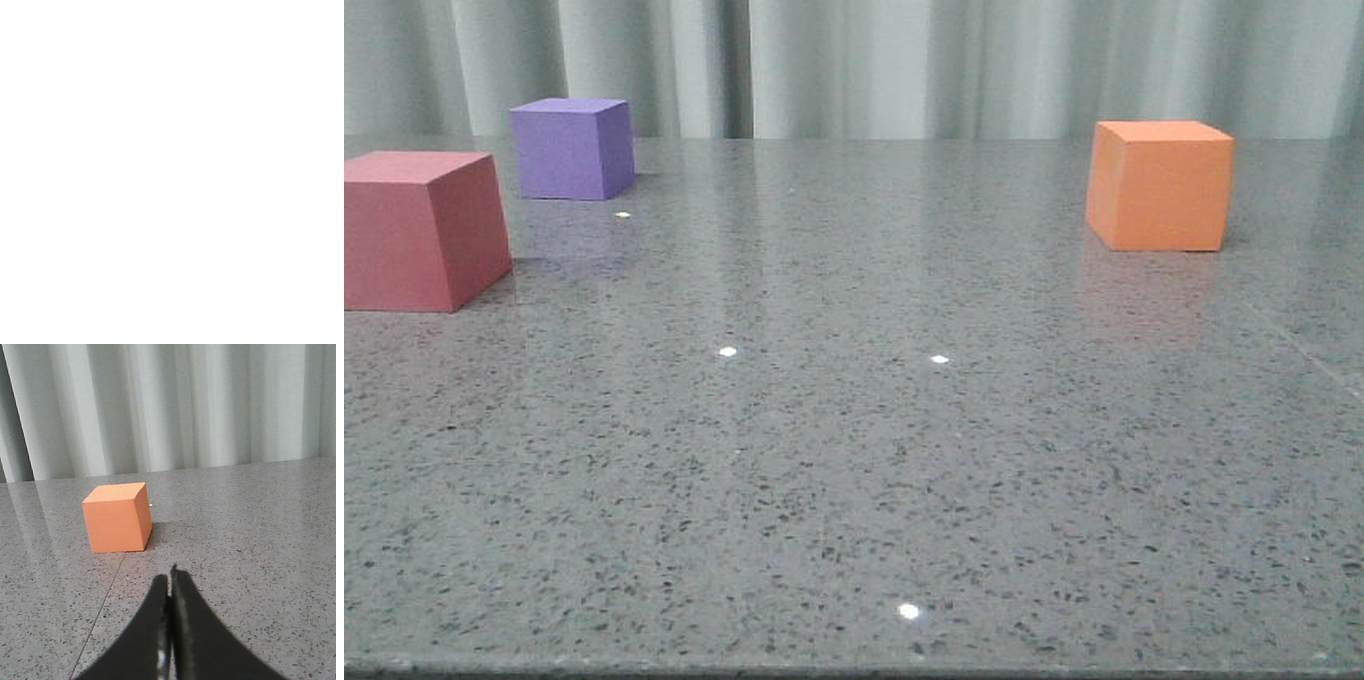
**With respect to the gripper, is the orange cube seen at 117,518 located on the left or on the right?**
left

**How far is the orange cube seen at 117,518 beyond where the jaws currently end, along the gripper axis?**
About 9.7 in.

